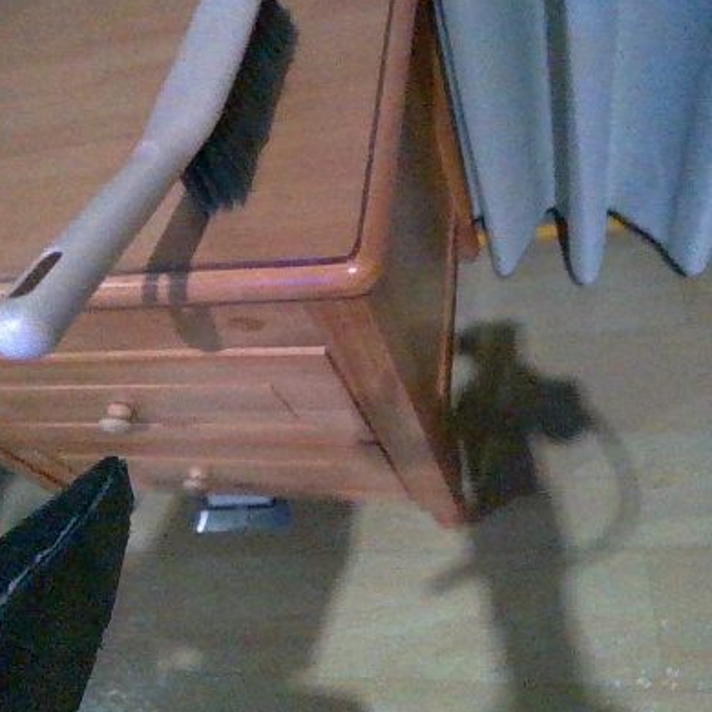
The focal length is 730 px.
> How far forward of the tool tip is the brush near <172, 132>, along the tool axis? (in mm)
approx. 267 millimetres
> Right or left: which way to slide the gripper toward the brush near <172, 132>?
left
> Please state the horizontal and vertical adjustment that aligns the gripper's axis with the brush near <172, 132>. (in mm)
98 millimetres to the left / 24 millimetres down
